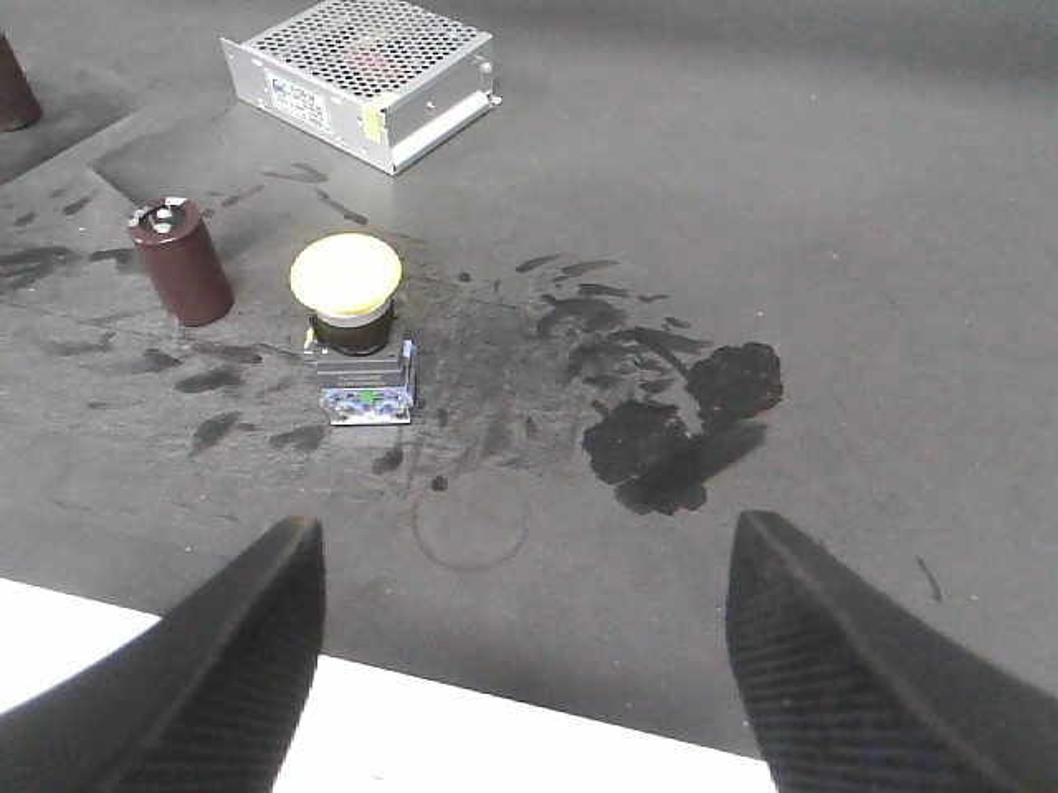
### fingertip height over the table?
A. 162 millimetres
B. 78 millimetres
A

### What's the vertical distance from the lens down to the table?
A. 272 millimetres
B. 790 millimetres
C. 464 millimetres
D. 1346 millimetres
A

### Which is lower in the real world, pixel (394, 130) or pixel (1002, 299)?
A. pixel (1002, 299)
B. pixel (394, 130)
A

